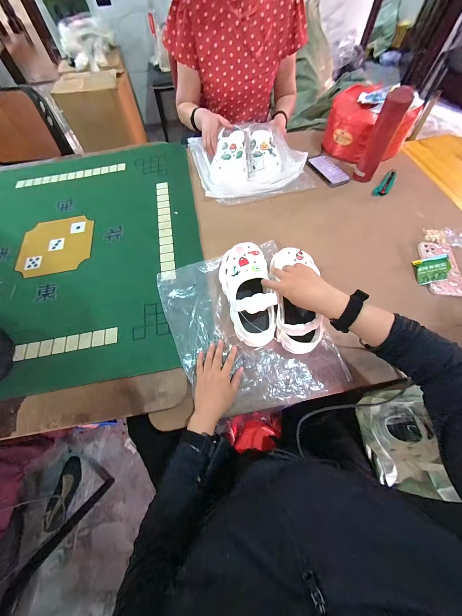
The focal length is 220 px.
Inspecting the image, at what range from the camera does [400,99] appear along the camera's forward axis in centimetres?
55.5

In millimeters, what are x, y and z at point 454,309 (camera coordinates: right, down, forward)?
(535, 3, 532)

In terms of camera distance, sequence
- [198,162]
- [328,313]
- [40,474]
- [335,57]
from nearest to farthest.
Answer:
[328,313]
[198,162]
[40,474]
[335,57]

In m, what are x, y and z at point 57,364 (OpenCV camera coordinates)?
(-0.388, 0.126, 0.499)

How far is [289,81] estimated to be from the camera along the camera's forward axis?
0.822m

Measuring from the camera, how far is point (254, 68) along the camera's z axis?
0.736m

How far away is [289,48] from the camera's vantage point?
73.4 centimetres

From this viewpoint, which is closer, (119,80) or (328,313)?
(328,313)

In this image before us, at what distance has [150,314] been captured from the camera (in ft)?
1.794

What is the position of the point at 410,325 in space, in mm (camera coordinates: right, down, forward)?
(272, 26, 337)

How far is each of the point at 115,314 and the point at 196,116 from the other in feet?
2.501

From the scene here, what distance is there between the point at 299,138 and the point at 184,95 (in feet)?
1.488

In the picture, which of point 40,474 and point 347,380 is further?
point 40,474

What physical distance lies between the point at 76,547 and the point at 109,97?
7.308 feet

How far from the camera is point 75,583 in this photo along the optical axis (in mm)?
787

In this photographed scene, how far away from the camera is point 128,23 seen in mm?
1469

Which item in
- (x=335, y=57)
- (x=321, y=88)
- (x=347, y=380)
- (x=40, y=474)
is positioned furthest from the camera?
(x=335, y=57)

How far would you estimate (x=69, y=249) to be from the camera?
2.131 ft

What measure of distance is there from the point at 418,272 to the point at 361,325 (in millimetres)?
334

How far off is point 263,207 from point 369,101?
472mm

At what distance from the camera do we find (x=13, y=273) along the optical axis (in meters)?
0.617

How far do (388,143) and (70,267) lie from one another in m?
0.953

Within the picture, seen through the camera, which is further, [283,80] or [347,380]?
[283,80]
